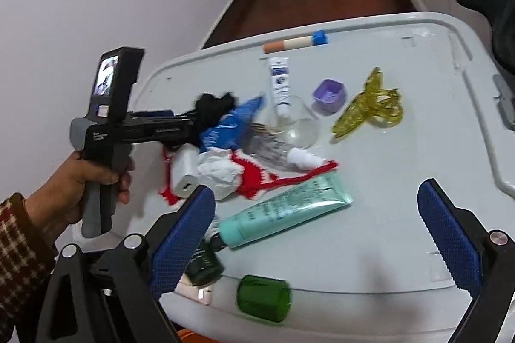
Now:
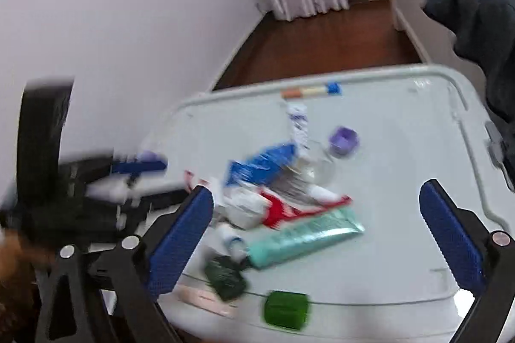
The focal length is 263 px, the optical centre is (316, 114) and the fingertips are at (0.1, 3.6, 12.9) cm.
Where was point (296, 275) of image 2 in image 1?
[275, 256]
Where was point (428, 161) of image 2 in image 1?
[428, 119]
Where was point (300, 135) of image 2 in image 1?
[280, 90]
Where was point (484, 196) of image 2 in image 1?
[494, 161]
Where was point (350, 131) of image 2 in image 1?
[337, 84]
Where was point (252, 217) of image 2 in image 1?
[222, 187]
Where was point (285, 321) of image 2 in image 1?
[264, 312]
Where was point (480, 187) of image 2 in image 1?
[489, 151]
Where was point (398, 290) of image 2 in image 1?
[390, 276]
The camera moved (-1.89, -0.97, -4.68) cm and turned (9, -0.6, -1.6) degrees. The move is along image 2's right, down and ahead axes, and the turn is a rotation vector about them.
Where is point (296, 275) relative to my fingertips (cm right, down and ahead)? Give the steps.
Same point in image 1: (275, 256)
Lens distortion: too large to triangulate
Depth by eye ≈ 23.3 cm
Right of the camera ≈ -2.1 cm
Down from the camera ≈ 16.6 cm
From the fingertips = (right, down, depth) - fingertips = (-2.1, 16.6, 23.3) - (0.1, 3.6, 12.9) = (-2.2, 13.0, 10.4) cm
Would the fingertips close on that exact spot? no
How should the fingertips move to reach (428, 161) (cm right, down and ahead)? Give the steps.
Same point in image 1: (428, 119)
Lens distortion: small
Without the rotation = (428, 119) rotated by (-9, 0.6, 1.6) degrees = (432, 164)
Parallax in x = 432 - 428 = 4 px, too small to triangulate
Depth by eye ≈ 30.2 cm
Right of the camera ≈ 13.9 cm
Down from the camera ≈ 5.8 cm
From the fingertips = (right, down, depth) - fingertips = (13.9, 5.8, 30.2) - (0.1, 3.6, 12.9) = (13.8, 2.2, 17.3) cm
Would the fingertips close on that exact spot? no
